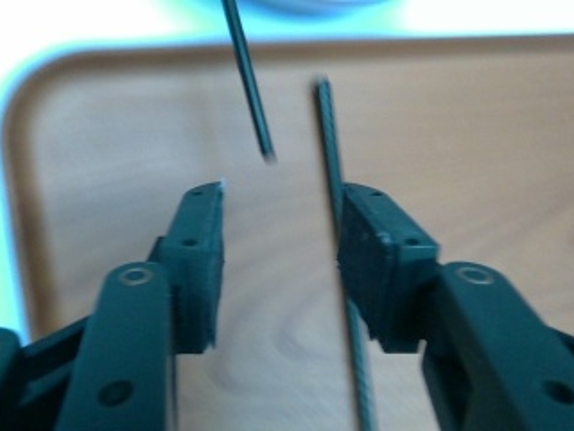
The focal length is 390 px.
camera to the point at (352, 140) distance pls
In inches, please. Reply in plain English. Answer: Relative to the camera, the point at (352, 140) sits at a depth of 7.2in.
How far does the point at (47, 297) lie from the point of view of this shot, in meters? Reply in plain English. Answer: The point at (47, 297) is at a depth of 0.121m.
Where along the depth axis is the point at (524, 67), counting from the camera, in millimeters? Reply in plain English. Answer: The distance between the lens and the point at (524, 67) is 244mm.
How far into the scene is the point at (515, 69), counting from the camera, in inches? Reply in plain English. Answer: The depth of the point at (515, 69) is 9.5in.
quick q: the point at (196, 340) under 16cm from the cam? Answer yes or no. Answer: yes
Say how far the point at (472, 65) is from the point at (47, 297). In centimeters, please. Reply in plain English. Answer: The point at (472, 65) and the point at (47, 297) sit about 23.7cm from each other.
